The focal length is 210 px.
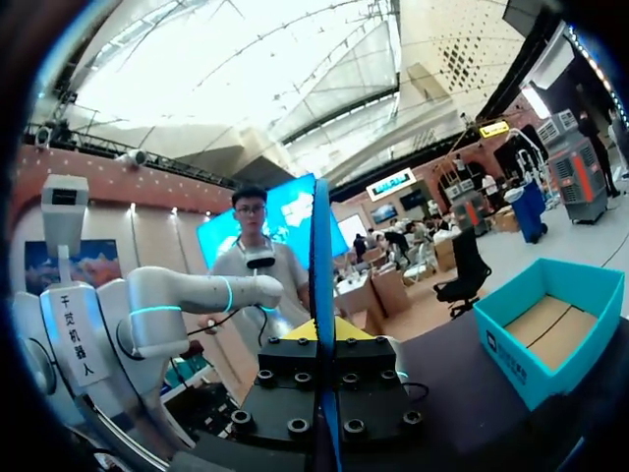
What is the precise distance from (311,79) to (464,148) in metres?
5.01

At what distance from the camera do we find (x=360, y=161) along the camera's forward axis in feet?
20.14

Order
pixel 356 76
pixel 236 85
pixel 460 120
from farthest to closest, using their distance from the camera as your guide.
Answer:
pixel 460 120 → pixel 356 76 → pixel 236 85

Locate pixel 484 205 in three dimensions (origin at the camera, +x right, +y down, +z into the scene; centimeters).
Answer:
(385.2, -91.3, 401.1)

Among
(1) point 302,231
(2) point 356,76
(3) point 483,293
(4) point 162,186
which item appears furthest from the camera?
(2) point 356,76

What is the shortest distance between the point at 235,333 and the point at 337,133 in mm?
5797

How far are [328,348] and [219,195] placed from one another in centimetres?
457.6

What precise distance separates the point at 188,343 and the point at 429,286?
3.56 meters

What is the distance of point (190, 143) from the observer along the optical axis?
136.93 inches

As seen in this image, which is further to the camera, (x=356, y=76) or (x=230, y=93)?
(x=356, y=76)

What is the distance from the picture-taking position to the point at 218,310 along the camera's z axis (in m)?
0.45

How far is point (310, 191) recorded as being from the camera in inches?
57.73

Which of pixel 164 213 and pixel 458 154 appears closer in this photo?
pixel 164 213

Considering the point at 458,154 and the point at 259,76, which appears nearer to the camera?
the point at 259,76

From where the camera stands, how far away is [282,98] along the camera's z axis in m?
3.99

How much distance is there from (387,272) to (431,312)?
0.88m

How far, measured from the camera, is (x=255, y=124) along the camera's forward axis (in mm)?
4354

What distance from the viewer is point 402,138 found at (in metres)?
5.57

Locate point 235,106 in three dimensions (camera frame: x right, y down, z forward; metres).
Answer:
(-2.052, -2.992, 3.537)

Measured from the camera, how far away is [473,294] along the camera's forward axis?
1.43 m

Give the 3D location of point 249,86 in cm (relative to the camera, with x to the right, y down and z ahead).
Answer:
(-165.8, -327.2, 320.7)

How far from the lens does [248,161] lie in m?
4.71

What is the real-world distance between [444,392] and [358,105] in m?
6.27
